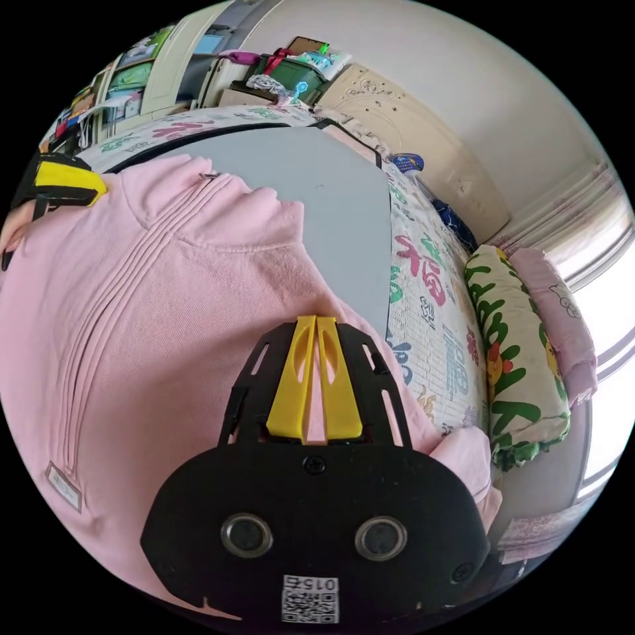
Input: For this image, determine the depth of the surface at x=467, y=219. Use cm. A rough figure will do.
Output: 169 centimeters
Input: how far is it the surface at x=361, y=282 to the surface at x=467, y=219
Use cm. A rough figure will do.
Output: 249 centimeters
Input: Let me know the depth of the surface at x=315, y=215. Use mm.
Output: 410 millimeters
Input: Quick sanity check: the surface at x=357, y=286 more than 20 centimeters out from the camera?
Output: Yes
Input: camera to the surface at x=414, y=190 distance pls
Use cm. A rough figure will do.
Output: 123 centimeters
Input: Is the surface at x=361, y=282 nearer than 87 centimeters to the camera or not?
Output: Yes
